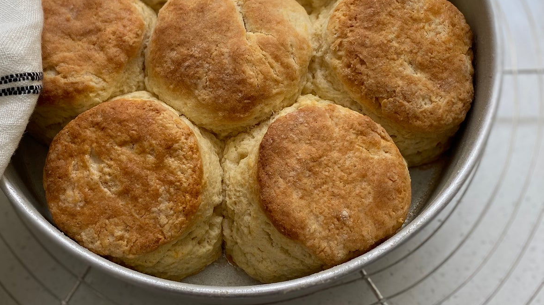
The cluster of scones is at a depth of 41cm.
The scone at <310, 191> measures 8cm across.
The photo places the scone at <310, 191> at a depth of 40cm.
